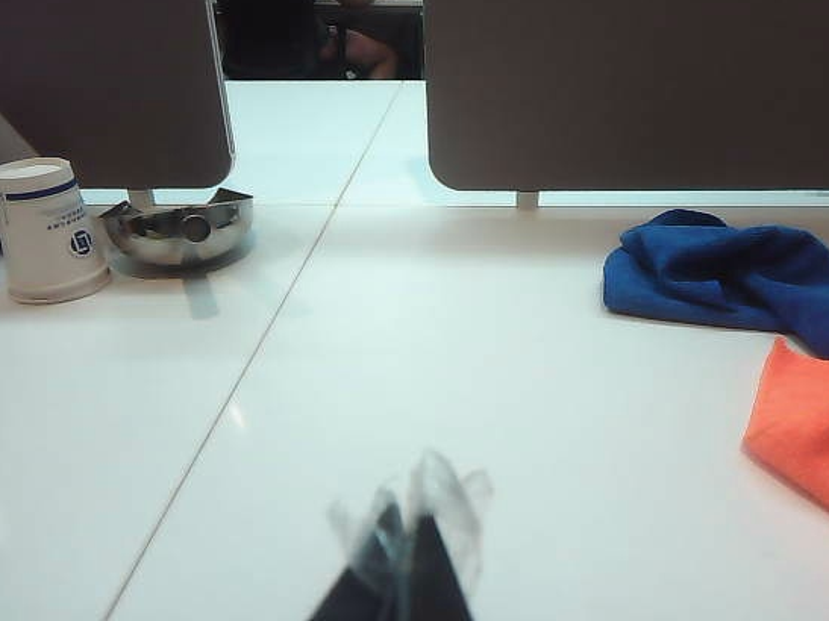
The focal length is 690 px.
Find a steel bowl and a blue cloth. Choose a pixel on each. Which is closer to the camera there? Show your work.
Steel bowl: at (178, 230), depth: about 55.7 cm
Blue cloth: at (740, 280), depth: about 50.2 cm
Comparison: 50.2 < 55.7
Closer: blue cloth
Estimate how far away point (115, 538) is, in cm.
31.7
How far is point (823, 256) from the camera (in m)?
0.51
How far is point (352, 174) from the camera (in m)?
0.82
